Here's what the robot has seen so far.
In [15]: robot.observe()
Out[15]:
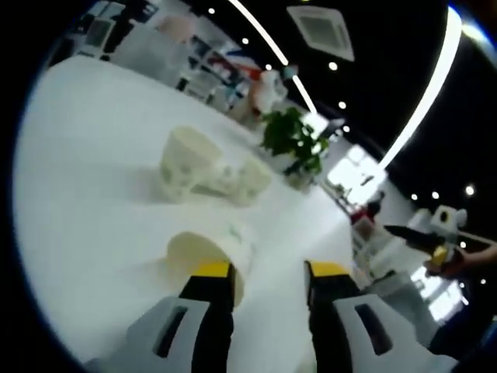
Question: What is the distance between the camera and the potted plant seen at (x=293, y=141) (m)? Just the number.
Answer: 0.71

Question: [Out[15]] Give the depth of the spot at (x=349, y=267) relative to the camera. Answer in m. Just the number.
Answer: 0.48

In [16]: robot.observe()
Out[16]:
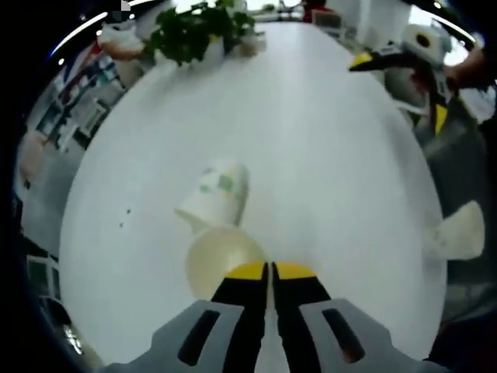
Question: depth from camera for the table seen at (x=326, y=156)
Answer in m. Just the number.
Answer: 0.24

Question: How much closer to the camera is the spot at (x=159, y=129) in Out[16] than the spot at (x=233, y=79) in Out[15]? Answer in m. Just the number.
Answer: 3.96

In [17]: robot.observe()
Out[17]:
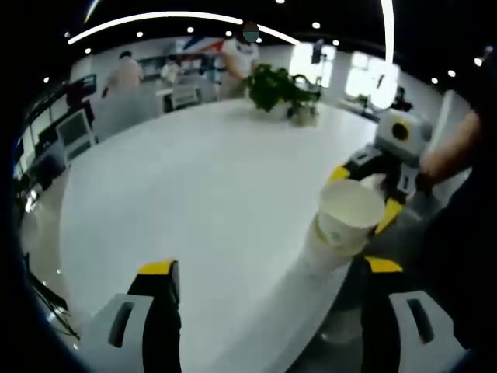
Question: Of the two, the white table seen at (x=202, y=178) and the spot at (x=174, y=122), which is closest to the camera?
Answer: white table seen at (x=202, y=178)

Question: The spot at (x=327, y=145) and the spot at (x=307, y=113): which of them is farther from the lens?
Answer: spot at (x=307, y=113)

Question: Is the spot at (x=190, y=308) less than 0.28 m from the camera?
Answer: Yep.

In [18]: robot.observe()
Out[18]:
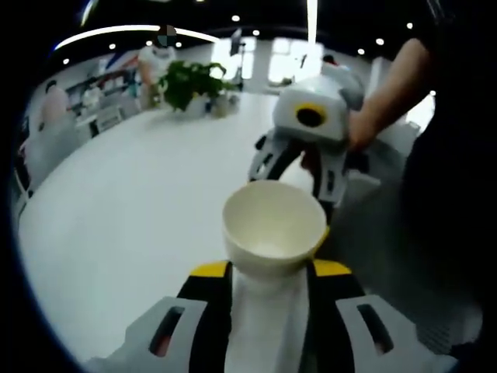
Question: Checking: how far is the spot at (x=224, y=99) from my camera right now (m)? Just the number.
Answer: 0.68

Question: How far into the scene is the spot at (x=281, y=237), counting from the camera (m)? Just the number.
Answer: 0.14

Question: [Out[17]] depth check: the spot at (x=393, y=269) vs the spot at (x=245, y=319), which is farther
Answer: spot at (x=245, y=319)

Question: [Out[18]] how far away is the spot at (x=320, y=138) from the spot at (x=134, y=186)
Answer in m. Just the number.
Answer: 0.38

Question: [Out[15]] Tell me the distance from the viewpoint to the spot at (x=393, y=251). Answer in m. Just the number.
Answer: 3.18

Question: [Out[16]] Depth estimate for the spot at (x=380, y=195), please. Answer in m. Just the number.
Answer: 0.21

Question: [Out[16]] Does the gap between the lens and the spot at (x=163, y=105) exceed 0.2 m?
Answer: Yep.

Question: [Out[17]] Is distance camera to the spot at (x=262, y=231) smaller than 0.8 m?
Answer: Yep.

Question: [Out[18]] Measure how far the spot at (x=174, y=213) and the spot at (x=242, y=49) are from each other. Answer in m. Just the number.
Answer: 2.19

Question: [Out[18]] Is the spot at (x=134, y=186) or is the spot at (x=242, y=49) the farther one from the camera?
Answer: spot at (x=242, y=49)

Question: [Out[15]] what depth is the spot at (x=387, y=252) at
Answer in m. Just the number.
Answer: 3.31

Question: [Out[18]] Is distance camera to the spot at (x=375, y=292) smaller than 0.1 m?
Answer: Nope.

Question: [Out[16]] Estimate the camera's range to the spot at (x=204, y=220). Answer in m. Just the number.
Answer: 0.15

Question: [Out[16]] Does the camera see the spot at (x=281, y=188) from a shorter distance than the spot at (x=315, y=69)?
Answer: Yep.

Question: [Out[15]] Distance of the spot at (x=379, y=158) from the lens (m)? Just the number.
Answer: 4.44

